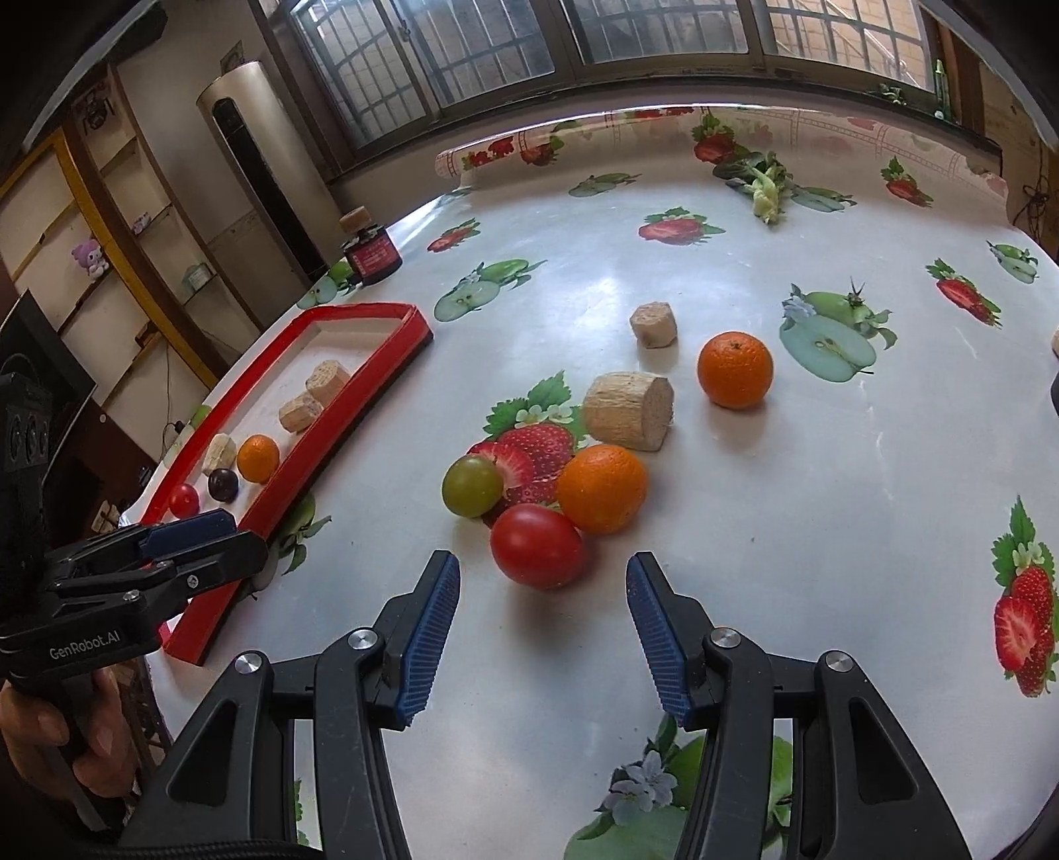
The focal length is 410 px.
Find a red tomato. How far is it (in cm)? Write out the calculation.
Location: (535, 544)
Opposite edges: (491, 531), (583, 562)
Span in the image = sqrt((583 - 491)**2 + (562 - 531)**2) = 97 px
Real span ~ 3.5 cm
Depth = focal length * real span / span in the image = 410 * 3.5 / 97 = 14.8 cm
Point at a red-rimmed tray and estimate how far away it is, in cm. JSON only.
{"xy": [310, 440], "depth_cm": 21.7}
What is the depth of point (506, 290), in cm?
30.1
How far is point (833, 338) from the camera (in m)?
0.180
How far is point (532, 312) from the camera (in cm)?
26.9
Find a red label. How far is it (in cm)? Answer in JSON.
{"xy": [376, 255], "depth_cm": 39.9}
